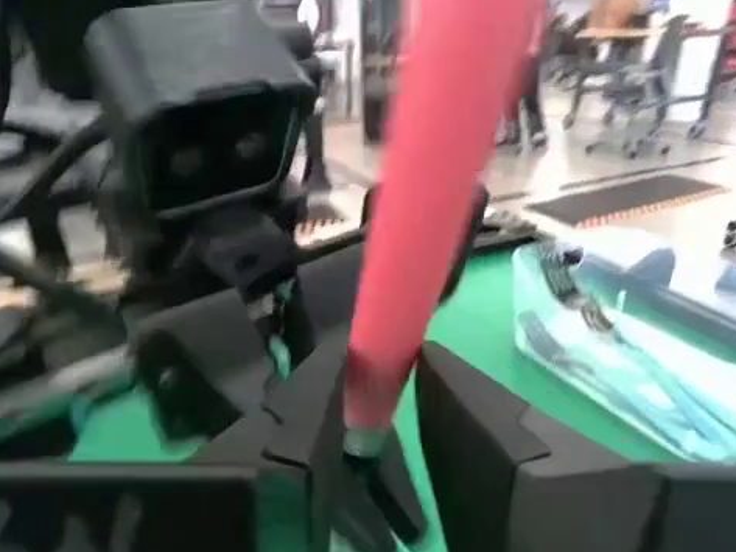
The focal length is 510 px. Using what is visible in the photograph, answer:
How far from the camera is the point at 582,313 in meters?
0.43

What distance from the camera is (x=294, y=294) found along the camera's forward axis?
0.16 m

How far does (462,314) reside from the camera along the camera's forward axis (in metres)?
0.52

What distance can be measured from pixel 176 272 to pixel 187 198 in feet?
0.10

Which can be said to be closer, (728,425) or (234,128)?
(234,128)

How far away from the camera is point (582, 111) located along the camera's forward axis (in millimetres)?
4251

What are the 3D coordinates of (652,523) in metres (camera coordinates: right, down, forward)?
(0.022, 0.019, 0.041)

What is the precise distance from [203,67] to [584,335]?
361 mm

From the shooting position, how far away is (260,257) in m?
0.16

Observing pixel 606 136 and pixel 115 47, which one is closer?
pixel 115 47

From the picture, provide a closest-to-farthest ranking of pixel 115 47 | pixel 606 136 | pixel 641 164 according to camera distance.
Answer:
1. pixel 115 47
2. pixel 641 164
3. pixel 606 136

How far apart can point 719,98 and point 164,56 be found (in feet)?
16.92

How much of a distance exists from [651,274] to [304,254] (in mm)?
442

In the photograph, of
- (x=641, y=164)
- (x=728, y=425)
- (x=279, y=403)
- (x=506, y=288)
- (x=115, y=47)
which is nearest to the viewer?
(x=279, y=403)

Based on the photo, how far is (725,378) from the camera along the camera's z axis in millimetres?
409

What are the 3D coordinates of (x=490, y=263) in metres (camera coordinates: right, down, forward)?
(0.151, -0.015, 0.643)

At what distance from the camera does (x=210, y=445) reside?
0.205 ft

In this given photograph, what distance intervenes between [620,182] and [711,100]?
1242 mm

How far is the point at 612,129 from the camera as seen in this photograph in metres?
4.34

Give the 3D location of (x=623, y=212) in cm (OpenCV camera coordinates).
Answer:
(156.9, -39.4, 324.3)

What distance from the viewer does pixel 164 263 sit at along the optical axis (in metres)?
0.17

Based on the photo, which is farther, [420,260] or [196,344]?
[196,344]

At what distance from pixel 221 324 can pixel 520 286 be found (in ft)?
1.21
